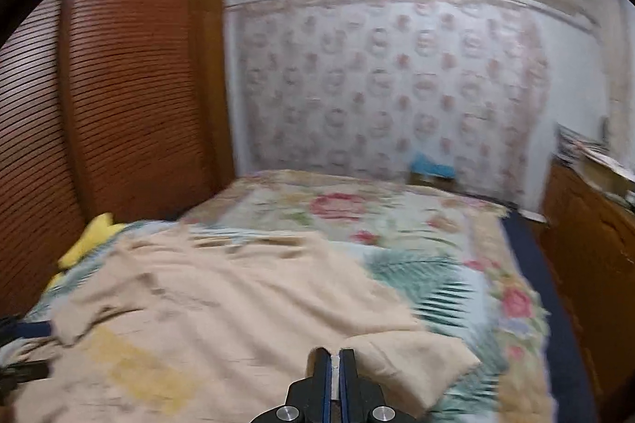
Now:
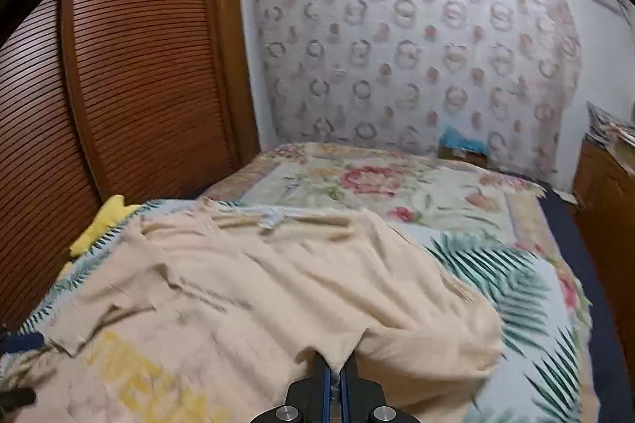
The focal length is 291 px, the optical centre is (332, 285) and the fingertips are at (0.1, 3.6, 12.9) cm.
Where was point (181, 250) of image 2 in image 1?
[161, 263]
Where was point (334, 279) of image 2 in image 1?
[283, 285]
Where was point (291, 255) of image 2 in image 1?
[250, 269]
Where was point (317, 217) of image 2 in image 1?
[275, 238]
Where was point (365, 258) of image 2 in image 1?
[309, 272]
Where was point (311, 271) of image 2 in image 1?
[266, 282]
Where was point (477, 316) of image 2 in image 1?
[401, 322]
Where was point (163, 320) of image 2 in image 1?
[149, 318]
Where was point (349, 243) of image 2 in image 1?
[297, 260]
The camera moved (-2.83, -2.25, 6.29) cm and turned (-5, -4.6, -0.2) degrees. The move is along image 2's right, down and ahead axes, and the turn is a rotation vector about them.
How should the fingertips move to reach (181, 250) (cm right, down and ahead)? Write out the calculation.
Same point in image 1: (161, 263)
Lens distortion: significant, but it mostly cancels in the depth
With the camera's turn undone = (161, 263) rotated by (5, 4.6, 0.2) degrees = (190, 238)
Disparity in y = 238 - 250 = -12 px
Pixels from centre = 238 - 285 = -47 px
Depth = (focal length * move down - pixels from centre * move ahead) / disparity = (291 * (-2.25) - (-47) * 6.29) / (-12) = (-654.75 - (-295.63)) / (-12) = -359.12 / (-12) = 29.9 cm
Right of the camera ≈ -17.2 cm
Down from the camera ≈ -4.0 cm
Offset = (right, down, depth) - fingertips = (-17.2, -4.0, 29.9) - (0.1, 3.6, 12.9) = (-17.3, -7.6, 17.0) cm
Is that point where the fingertips would close? no
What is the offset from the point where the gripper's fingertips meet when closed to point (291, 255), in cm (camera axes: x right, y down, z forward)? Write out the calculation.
Same point in image 1: (250, 269)
Lens distortion: too large to triangulate
Depth by eye ≈ 29.4 cm
Right of the camera = (x - centre x) * depth / focal length = (291 - 332) * 29.4 / 291 = -4.1 cm
Down from the camera = (y - centre y) * depth / focal length = (255 - 285) * 29.4 / 291 = -3.0 cm
Offset = (right, down, depth) - fingertips = (-4.1, -3.0, 29.4) - (0.1, 3.6, 12.9) = (-4.2, -6.6, 16.5) cm
Is that point where the fingertips would close? no
